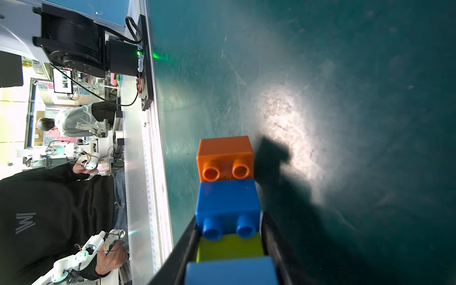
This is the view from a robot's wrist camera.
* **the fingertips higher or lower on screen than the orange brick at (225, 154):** Lower.
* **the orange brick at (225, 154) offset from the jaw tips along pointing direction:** 1.1 cm.
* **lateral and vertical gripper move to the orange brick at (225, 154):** Left: 0.6 cm and up: 4.3 cm.
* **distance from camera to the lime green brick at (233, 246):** 7.2 cm.
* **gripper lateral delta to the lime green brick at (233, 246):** Left: 0.2 cm.
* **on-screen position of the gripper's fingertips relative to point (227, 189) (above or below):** Below.
